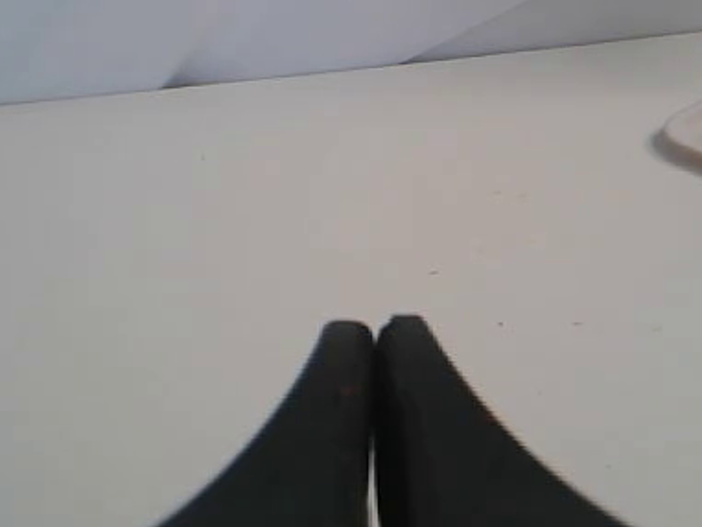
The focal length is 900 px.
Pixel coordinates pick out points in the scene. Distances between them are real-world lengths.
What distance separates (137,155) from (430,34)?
230 millimetres

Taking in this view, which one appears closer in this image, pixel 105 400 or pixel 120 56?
pixel 105 400

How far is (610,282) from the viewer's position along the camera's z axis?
0.429 metres

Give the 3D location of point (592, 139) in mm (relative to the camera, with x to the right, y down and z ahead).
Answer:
(146, -75, 544)

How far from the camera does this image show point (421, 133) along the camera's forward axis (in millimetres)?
571

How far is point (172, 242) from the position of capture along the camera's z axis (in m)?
0.494

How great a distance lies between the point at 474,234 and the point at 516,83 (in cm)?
18.8

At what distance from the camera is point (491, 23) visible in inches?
25.55

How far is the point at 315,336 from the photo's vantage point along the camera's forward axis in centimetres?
41.6

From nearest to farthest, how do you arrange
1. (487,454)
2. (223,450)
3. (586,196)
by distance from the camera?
(487,454) → (223,450) → (586,196)

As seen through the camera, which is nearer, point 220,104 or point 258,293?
point 258,293

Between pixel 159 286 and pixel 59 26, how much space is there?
0.842 feet

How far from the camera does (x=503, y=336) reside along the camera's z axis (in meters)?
0.407

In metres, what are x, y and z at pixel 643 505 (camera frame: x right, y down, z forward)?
(0.103, 0.084, 0.328)

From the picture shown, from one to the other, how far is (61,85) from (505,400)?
429 mm

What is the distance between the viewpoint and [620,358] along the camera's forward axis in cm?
38.9

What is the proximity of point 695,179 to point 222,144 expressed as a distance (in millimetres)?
287

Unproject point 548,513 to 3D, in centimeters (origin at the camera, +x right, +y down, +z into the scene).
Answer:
(1.6, 2.0, 7.5)

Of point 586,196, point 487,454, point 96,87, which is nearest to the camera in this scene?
point 487,454

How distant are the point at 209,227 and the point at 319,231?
0.207ft

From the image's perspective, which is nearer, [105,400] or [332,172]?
[105,400]

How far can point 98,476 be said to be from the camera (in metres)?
0.363

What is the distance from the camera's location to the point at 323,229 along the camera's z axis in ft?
1.610
